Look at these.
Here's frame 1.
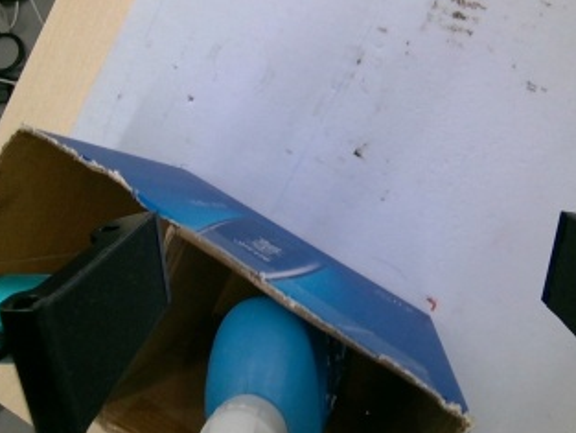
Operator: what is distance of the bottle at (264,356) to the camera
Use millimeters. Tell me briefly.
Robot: That's 169 millimeters.
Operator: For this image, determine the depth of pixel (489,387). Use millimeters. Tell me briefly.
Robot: 304 millimeters or so.
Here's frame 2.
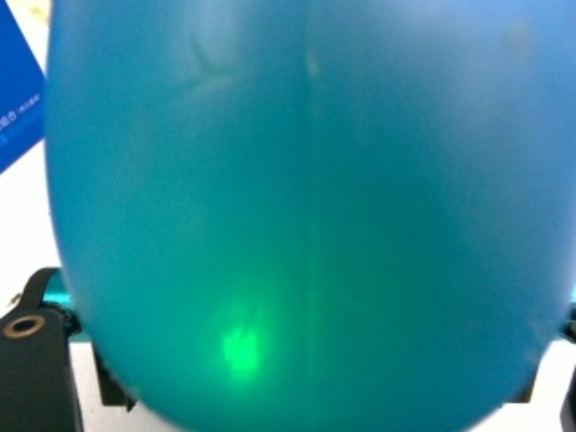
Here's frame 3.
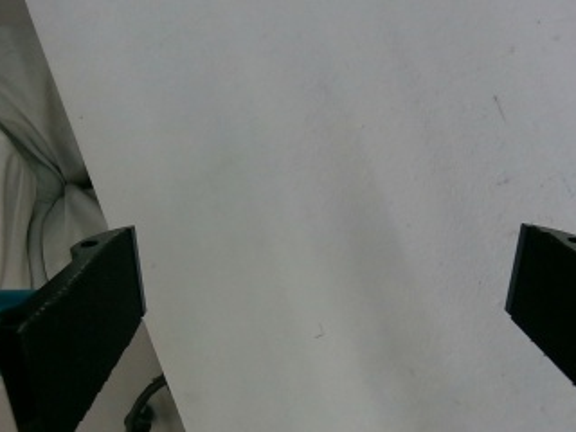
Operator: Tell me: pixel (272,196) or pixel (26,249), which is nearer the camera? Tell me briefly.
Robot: That's pixel (272,196).
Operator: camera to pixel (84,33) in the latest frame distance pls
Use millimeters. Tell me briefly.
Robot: That's 252 millimeters.
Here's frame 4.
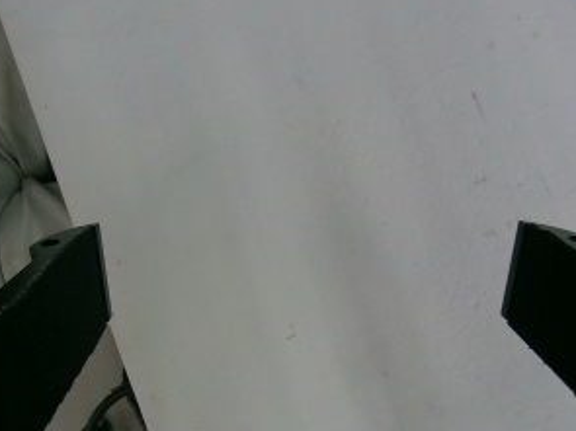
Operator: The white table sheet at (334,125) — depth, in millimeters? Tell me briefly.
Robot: It's 235 millimeters away.
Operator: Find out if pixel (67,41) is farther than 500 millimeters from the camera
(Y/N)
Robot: N
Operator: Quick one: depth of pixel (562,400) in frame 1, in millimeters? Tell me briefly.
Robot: It's roughly 292 millimeters from the lens.
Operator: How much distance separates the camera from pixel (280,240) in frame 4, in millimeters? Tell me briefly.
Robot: The camera is 237 millimeters from pixel (280,240) in frame 4.
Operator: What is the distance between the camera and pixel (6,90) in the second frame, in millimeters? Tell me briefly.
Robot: Pixel (6,90) in the second frame sits about 233 millimeters away.
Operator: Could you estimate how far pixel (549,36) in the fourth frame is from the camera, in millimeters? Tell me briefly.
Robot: That's 225 millimeters.
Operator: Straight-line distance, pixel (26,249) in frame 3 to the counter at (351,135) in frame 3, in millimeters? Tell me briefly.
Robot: roughly 339 millimeters
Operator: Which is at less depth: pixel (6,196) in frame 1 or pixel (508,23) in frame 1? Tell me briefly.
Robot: That would be pixel (6,196) in frame 1.
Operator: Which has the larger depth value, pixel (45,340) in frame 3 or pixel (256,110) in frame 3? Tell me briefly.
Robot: Pixel (256,110) in frame 3 is the farther one.
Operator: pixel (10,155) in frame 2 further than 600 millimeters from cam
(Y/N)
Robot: N
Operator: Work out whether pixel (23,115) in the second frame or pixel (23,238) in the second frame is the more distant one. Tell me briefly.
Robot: My answer is pixel (23,115) in the second frame.
